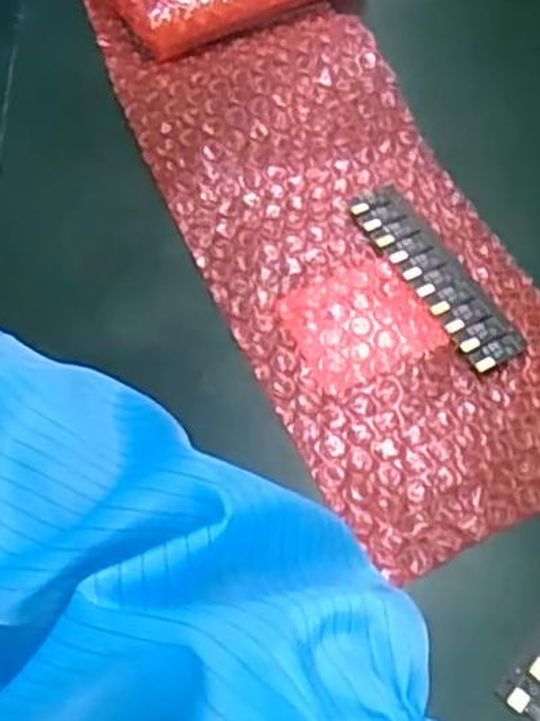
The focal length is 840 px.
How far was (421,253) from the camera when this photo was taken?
34.7cm

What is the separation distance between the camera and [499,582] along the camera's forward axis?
0.281 meters

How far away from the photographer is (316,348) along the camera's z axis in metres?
0.332

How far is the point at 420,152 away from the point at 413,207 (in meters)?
0.032

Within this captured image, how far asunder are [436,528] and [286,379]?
0.263 feet

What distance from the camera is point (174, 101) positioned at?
15.40 inches

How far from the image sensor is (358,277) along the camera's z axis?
0.348 m

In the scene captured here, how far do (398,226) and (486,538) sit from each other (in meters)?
0.137

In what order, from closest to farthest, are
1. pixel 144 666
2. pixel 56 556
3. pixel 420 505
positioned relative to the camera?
pixel 144 666 → pixel 56 556 → pixel 420 505

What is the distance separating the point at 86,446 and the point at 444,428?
0.133 meters

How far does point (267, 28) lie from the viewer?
42.3cm

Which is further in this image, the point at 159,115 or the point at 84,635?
the point at 159,115

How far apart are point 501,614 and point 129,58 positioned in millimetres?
313

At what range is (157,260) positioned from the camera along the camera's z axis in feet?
1.202

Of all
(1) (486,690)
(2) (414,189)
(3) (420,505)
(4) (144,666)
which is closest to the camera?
(4) (144,666)

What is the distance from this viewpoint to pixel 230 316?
343 millimetres

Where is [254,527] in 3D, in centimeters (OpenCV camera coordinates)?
(-0.4, 4.3, 22.2)

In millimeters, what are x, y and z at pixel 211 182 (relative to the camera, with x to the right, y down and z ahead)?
(-26, -79, 375)

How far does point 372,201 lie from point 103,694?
0.773ft

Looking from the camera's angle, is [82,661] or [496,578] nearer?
[82,661]

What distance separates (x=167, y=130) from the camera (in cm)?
38.6

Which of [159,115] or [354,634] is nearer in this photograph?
[354,634]

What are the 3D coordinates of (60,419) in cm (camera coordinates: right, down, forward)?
(-6.1, 1.7, 25.3)
